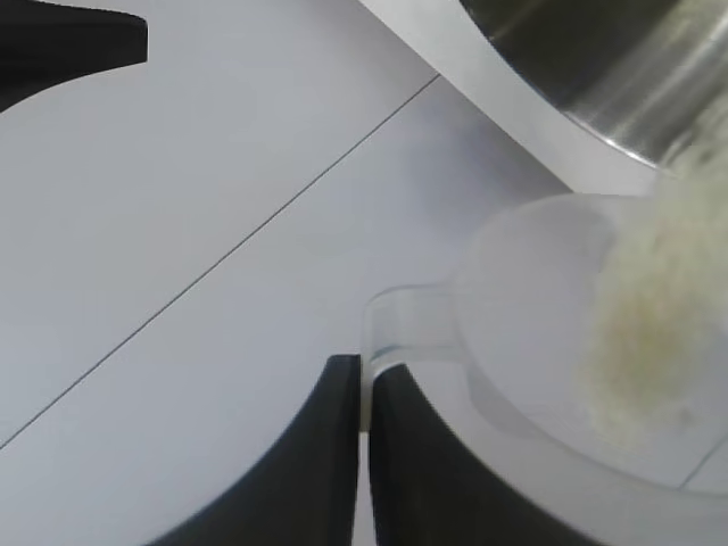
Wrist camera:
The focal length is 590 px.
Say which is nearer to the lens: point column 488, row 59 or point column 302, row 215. point column 488, row 59
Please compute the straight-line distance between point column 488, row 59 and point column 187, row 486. 40.0 centimeters
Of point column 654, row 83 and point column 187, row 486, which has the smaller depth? point column 654, row 83
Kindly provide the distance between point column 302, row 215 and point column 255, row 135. 10.1 centimeters
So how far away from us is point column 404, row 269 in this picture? 51.6 centimeters
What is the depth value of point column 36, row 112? 58.5 centimeters
